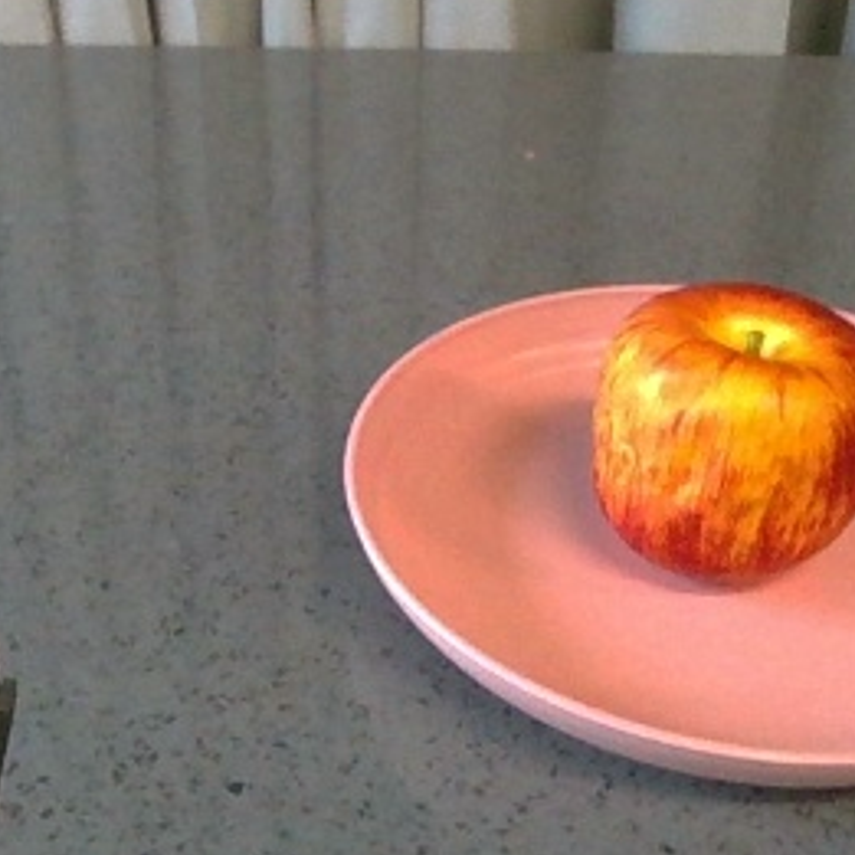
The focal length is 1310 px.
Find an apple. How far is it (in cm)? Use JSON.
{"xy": [741, 391], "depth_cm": 29.3}
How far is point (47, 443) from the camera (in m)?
0.386
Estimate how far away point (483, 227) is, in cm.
52.6
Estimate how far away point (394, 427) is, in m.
0.353
